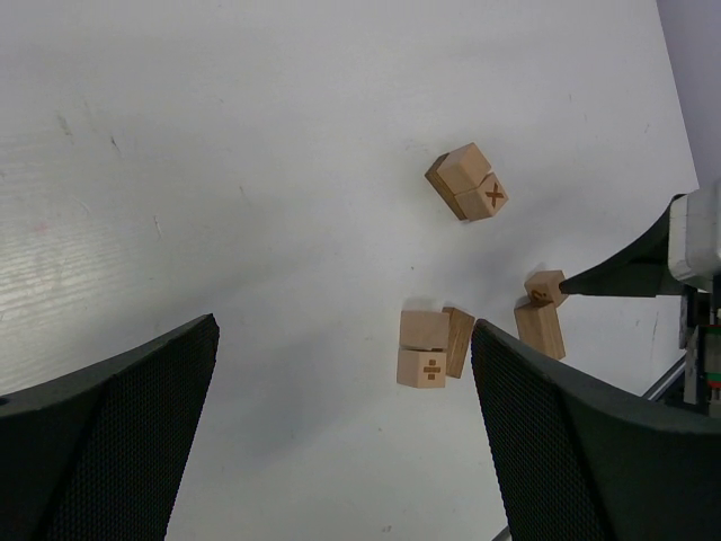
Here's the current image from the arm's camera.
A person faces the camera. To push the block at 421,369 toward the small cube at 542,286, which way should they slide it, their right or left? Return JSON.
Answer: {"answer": "left"}
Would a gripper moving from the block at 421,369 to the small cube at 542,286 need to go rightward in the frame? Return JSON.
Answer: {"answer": "yes"}
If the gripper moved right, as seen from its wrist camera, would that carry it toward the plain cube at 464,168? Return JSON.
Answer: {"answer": "yes"}
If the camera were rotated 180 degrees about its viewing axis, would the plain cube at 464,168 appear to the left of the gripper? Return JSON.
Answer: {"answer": "yes"}
